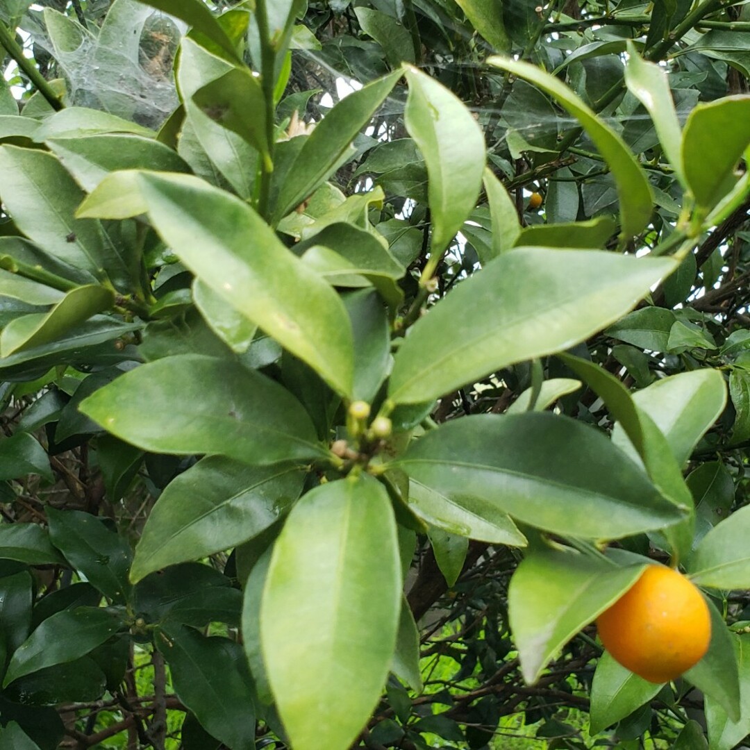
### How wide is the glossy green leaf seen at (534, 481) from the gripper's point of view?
28 millimetres.

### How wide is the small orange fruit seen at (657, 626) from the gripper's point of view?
28 millimetres.

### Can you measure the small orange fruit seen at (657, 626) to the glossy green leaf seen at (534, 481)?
51 millimetres.

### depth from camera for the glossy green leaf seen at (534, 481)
276 millimetres.

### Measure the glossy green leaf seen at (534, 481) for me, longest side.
72 millimetres.

